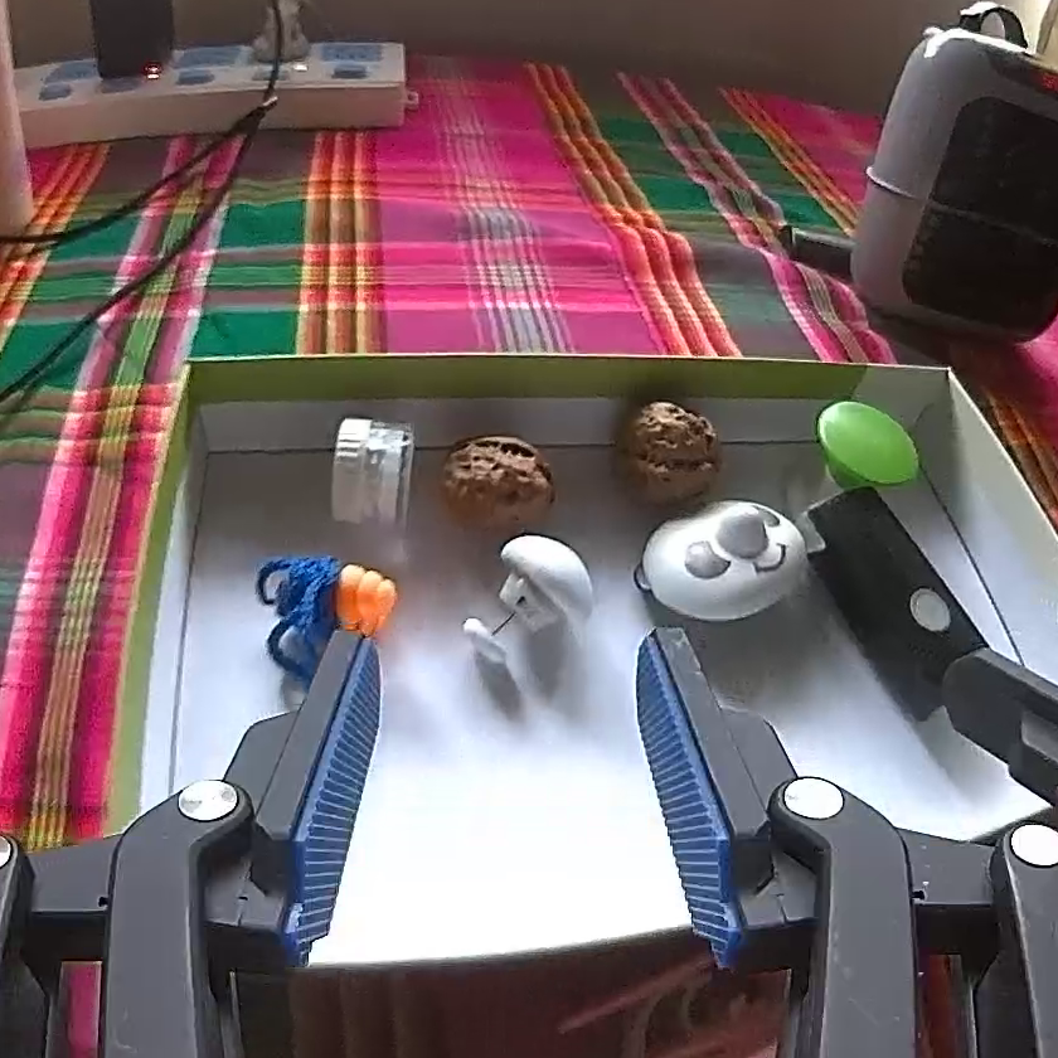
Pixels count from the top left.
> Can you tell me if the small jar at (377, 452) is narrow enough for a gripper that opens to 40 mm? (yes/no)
yes
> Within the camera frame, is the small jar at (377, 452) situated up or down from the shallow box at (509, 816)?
up
